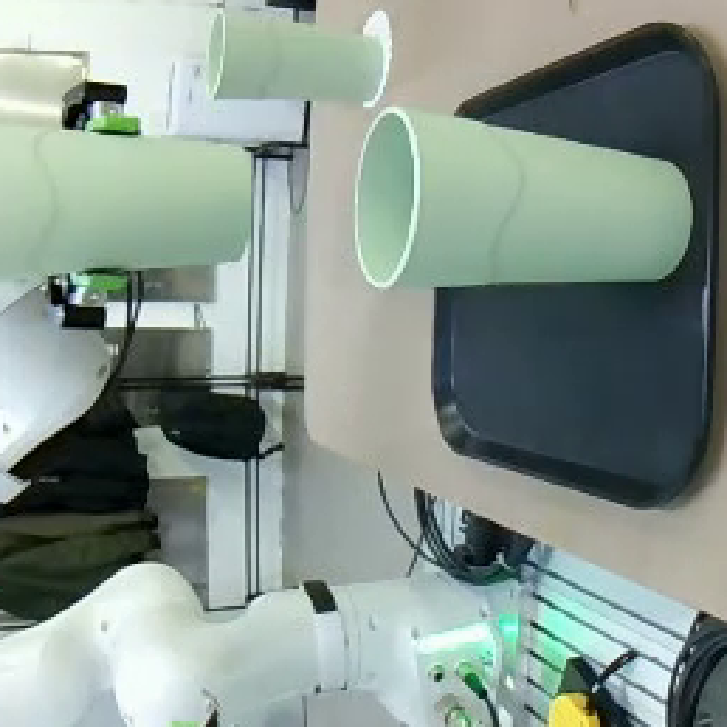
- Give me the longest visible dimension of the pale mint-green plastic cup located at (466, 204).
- 17.1 cm.
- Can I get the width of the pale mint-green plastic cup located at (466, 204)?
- 7.3 cm.
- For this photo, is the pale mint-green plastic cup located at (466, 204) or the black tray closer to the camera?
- The pale mint-green plastic cup.
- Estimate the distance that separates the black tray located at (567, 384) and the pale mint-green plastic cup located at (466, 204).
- 21.0 cm.
